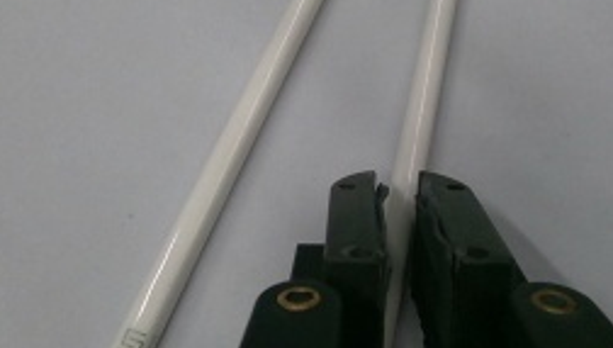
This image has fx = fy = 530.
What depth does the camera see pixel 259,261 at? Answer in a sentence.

The camera sees pixel 259,261 at a depth of 11.2 centimeters.

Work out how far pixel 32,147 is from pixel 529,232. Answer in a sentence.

Pixel 529,232 lies at a distance from pixel 32,147 of about 11.3 centimeters.

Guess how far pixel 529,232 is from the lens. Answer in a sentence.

From the look of it, pixel 529,232 is 10.6 centimeters from the camera.

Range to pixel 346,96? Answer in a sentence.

Seen from the camera, pixel 346,96 lies at a depth of 12.1 centimeters.

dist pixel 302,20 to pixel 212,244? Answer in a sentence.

distance from pixel 302,20 to pixel 212,244 is roughly 5.7 centimeters

